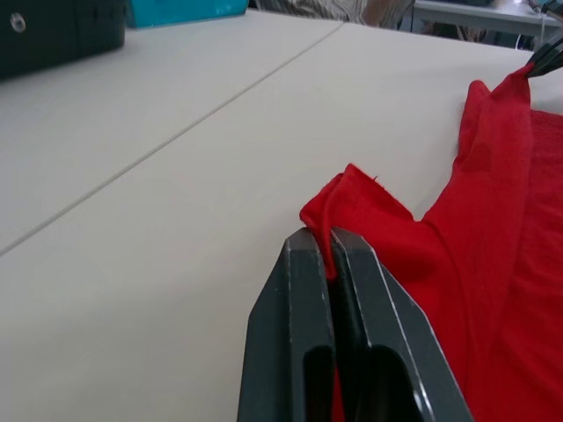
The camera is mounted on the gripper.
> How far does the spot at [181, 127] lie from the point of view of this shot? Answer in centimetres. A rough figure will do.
27 cm
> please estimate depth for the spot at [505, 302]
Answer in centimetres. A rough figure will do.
13 cm
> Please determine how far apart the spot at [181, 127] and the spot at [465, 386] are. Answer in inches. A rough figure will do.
10 in
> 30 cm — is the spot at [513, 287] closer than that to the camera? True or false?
true
